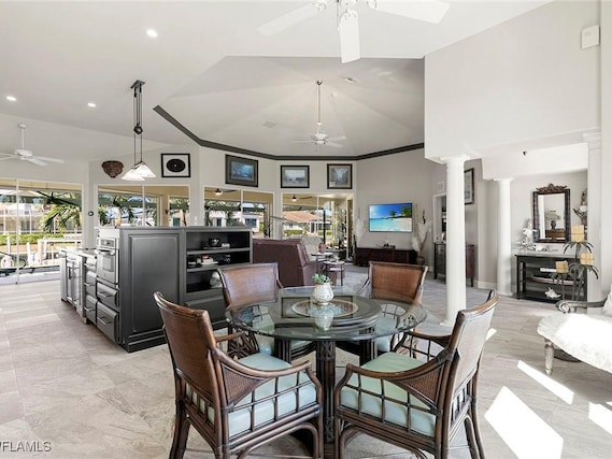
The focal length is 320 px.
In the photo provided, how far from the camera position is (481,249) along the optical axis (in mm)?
6256

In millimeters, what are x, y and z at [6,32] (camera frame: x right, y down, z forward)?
(-2772, -1830, 3141)

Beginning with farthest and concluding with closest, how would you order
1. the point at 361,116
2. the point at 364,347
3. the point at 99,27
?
the point at 361,116
the point at 99,27
the point at 364,347

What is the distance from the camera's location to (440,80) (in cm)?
377

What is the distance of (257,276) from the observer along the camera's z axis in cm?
269

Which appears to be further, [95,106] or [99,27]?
[95,106]

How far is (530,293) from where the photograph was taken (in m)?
5.35

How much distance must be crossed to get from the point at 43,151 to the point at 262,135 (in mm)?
4559

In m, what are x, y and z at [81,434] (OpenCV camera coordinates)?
(-1.34, 1.23, 2.00)

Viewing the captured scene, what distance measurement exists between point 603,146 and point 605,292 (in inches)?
53.2

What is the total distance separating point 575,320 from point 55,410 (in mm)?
3832

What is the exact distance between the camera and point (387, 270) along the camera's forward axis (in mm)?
2732

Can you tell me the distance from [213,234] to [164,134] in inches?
150

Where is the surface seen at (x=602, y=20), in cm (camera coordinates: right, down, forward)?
(263, -185, 274)

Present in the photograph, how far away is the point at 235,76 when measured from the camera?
5.28 meters

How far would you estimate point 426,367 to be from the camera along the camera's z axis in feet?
4.29

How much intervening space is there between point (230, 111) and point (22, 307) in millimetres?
4788

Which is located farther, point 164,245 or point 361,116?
point 361,116

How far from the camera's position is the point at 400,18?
3078 millimetres

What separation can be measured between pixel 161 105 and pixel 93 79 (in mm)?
1720

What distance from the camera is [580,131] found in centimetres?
290

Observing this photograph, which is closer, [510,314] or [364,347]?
[364,347]

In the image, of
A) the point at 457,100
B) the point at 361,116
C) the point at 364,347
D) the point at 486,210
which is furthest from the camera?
the point at 361,116
